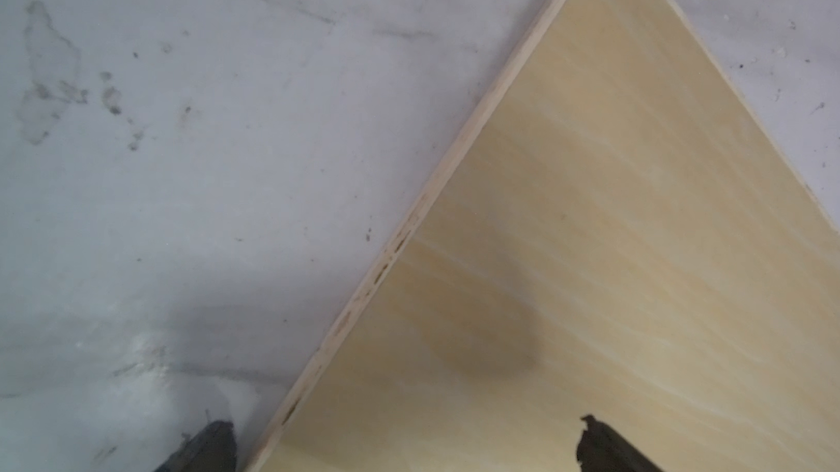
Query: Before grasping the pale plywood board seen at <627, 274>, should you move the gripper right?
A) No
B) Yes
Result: B
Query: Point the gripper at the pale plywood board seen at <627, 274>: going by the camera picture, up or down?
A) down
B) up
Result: B
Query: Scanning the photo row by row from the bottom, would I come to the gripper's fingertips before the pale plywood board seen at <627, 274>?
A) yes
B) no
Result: A
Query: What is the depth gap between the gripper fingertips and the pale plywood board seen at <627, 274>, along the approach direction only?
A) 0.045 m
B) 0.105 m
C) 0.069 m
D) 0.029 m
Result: A
